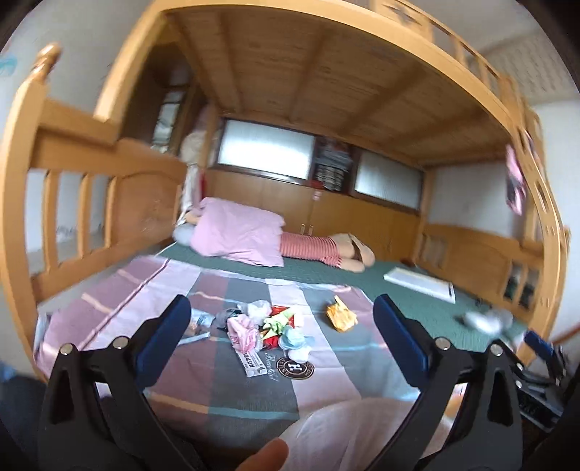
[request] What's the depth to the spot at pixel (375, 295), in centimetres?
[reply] 94.2
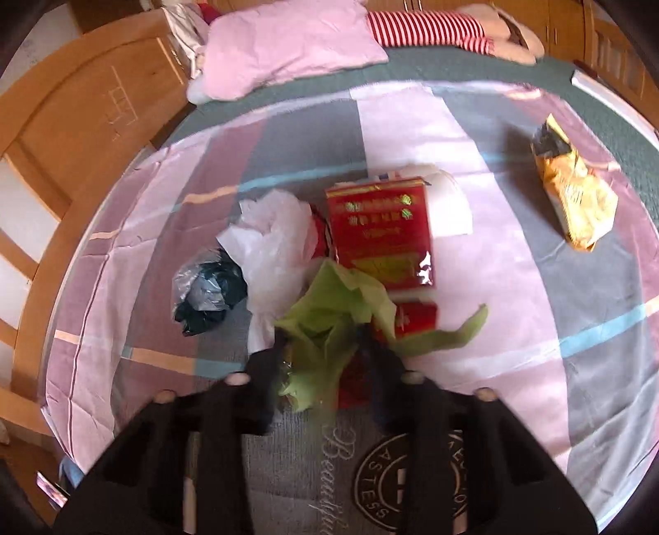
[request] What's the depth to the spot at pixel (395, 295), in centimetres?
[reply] 12.8
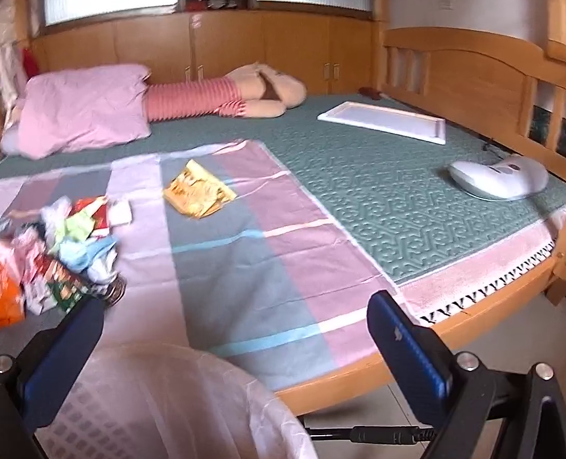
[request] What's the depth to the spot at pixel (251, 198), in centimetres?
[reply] 62.7
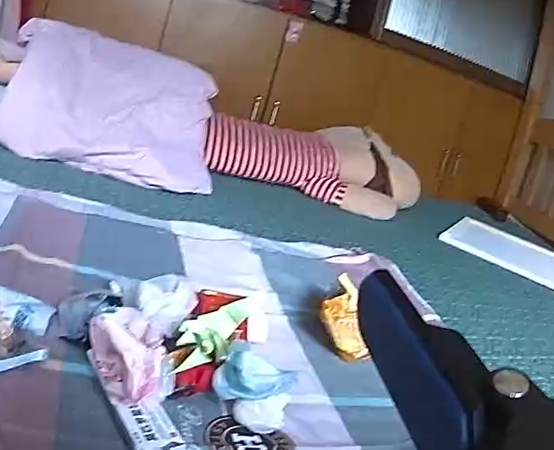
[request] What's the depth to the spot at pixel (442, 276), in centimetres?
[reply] 108.2
